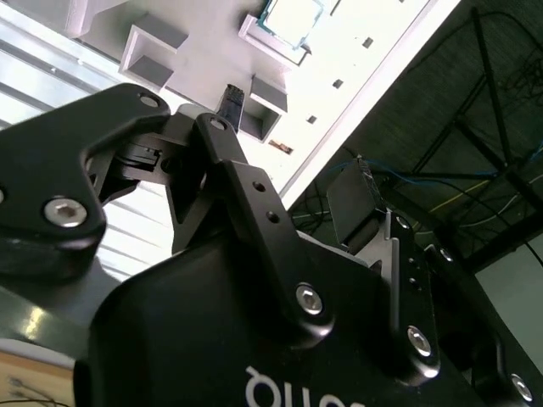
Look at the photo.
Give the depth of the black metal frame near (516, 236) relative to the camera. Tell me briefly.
Somewhere near 111.0 cm.
